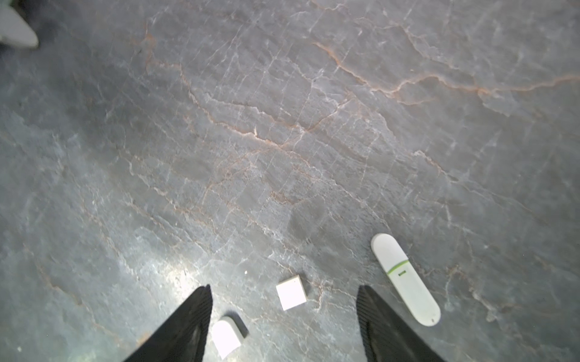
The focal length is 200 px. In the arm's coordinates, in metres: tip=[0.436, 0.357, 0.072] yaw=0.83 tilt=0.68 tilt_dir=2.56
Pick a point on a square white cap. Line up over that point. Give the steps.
Square white cap: at (291, 292)
Where the gripper would land: (295, 268)
Offset right in the picture ≈ -0.003 m
Offset up in the picture ≈ -0.013 m
Picture right, in the arm's axes = (cos(yaw), sin(yaw)) = (cos(0.83), sin(0.83)) = (0.675, 0.738)
Picture up, in the arm's axes = (-sin(yaw), cos(yaw)) = (-0.738, 0.675)
Move = offset right × picture right + offset up × picture up = -0.003 × (0.675, 0.738) + (-0.013) × (-0.738, 0.675) = (0.008, -0.011) m
New position = tip + move = (0.436, 0.357) + (0.008, -0.011) = (0.444, 0.346) m
Distance to move = √(0.008² + (-0.011)²) = 0.014 m
Lined up to begin with (within 0.02 m)? 0.014 < 0.02, so yes
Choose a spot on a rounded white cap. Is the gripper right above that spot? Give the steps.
Rounded white cap: at (225, 338)
Where the gripper would land: (295, 268)
Offset right in the picture ≈ -0.049 m
Offset up in the picture ≈ -0.044 m
Picture right, in the arm's axes = (cos(yaw), sin(yaw)) = (cos(0.83), sin(0.83)) = (0.675, 0.738)
Picture up, in the arm's axes = (-sin(yaw), cos(yaw)) = (-0.738, 0.675)
Move = offset right × picture right + offset up × picture up = -0.049 × (0.675, 0.738) + (-0.044) × (-0.738, 0.675) = (-0.001, -0.066) m
New position = tip + move = (0.436, 0.357) + (-0.001, -0.066) = (0.435, 0.291) m
Distance to move = √((-0.001)² + (-0.066)²) = 0.066 m
Lined up (within 0.02 m)? 0.066 ≥ 0.02, so no
